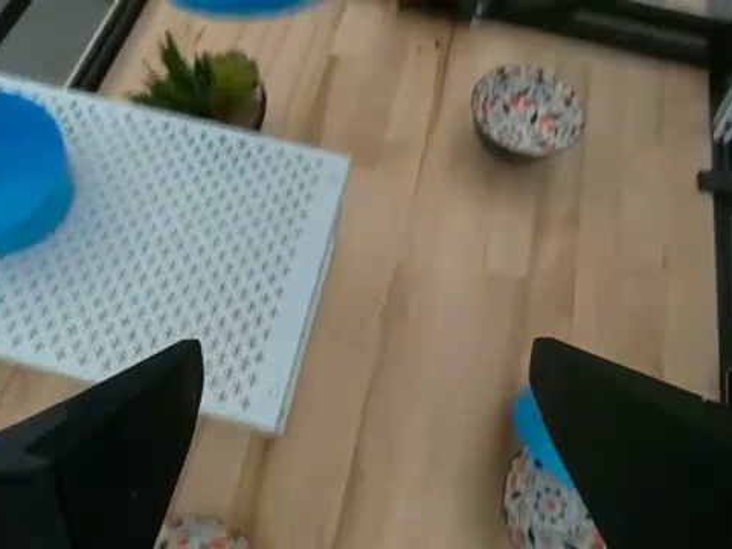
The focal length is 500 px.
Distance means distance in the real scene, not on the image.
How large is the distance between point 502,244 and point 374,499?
289 millimetres

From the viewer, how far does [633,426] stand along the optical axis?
0.264 feet

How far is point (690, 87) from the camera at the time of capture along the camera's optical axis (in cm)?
66.4

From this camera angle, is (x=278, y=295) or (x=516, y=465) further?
(x=516, y=465)

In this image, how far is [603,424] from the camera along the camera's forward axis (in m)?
0.09

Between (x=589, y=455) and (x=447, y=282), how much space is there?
16.87 inches

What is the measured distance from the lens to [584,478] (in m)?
0.09

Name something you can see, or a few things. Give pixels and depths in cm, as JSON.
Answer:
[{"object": "small green potted plant", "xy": [205, 83], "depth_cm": 45.5}]

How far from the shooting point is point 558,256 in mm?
544

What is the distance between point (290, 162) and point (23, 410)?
0.33 m

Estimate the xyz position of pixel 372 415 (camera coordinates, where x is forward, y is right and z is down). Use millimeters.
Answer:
(457, 5, 130)

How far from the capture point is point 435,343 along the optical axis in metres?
0.49

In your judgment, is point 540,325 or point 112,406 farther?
point 540,325

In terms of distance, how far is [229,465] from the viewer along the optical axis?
16.68 inches

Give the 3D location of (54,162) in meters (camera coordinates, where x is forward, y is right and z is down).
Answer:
(0.325, -0.217, -0.078)

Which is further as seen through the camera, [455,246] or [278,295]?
[455,246]

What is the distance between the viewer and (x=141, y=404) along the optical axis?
75mm

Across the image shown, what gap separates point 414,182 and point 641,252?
25.8 cm
